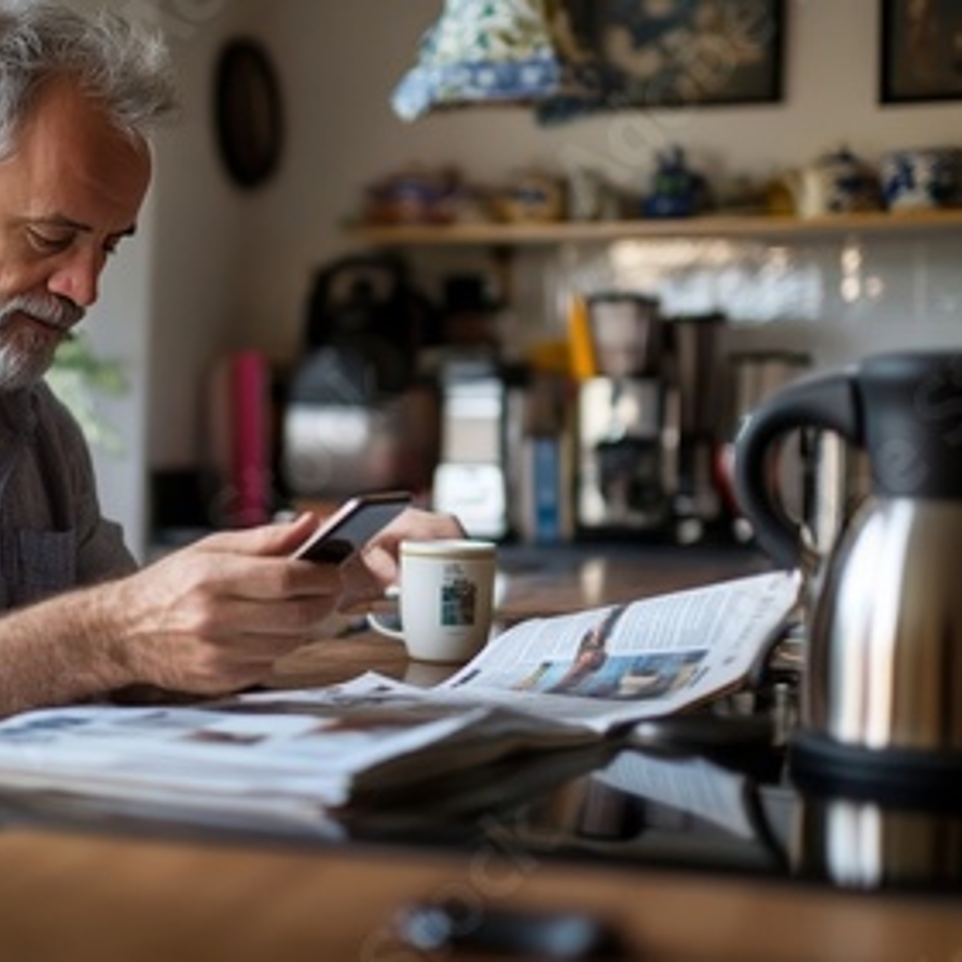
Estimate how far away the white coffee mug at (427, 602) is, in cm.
158.3
